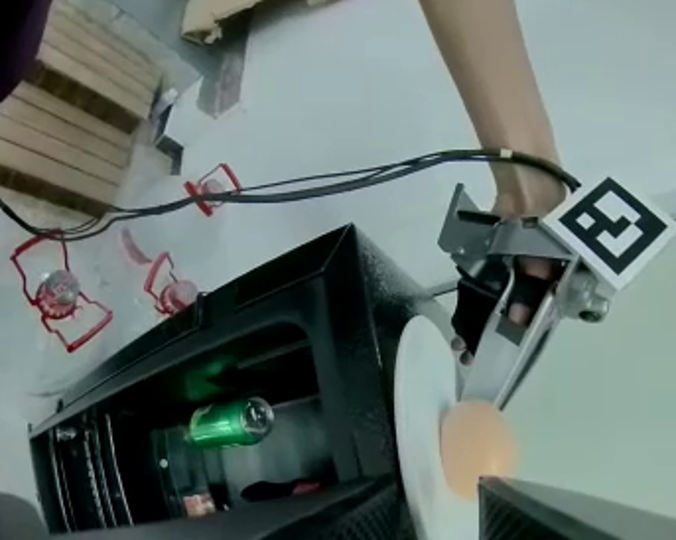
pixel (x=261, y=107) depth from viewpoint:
1238 mm
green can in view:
yes
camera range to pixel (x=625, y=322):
496 mm
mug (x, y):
can't see any mug
